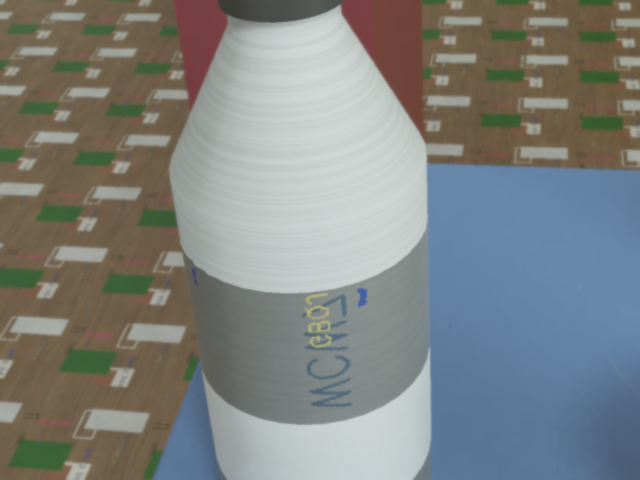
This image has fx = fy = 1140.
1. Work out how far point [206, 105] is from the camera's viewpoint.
0.26 m.
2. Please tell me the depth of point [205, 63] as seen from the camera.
1.42 m.
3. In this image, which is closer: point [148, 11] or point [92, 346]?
Point [92, 346].
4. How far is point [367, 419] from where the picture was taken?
0.29 m.
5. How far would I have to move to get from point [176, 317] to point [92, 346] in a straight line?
0.13 m.
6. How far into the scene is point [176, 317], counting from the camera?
1.72 m.
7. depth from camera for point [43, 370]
1.64 m.
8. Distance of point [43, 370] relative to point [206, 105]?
1.44 m.
